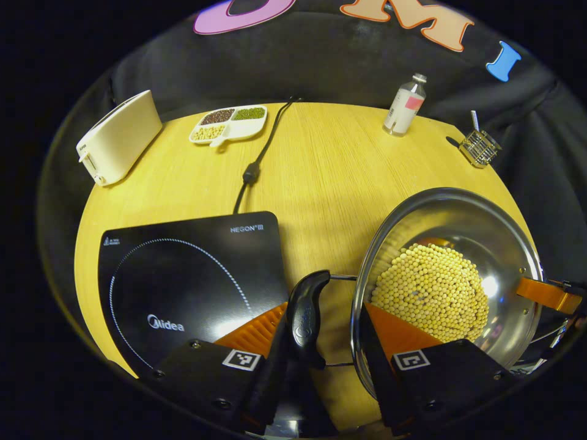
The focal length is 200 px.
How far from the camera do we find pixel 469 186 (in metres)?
0.31

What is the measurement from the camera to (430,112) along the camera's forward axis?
45.0 centimetres

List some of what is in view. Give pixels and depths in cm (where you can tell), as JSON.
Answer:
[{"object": "wire holder", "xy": [479, 147]}, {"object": "bottle", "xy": [405, 105], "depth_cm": 30.0}, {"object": "divided dish", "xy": [228, 120], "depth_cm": 36.2}, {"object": "induction cooktop", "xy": [194, 275], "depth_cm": 15.4}, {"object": "pot", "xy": [447, 275], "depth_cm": 16.2}, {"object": "bench", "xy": [328, 165], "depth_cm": 30.9}]

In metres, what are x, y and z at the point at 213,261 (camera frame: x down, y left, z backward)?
(0.041, 0.073, -0.161)

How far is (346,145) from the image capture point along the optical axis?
1.133 feet

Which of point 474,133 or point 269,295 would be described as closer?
point 269,295

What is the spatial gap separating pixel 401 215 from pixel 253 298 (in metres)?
0.14

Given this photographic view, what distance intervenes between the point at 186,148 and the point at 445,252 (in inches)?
18.84

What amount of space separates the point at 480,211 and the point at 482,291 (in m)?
0.12

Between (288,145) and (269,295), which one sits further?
(288,145)

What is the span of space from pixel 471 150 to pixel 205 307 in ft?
2.20

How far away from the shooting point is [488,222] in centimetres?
14.1

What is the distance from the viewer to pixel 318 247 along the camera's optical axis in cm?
22.8

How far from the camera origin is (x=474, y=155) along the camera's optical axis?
1.098 feet

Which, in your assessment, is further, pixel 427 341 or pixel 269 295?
pixel 269 295

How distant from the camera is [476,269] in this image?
16.2 cm

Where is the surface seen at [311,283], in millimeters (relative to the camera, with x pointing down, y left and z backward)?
(46, -10, -118)

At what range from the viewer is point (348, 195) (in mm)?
274
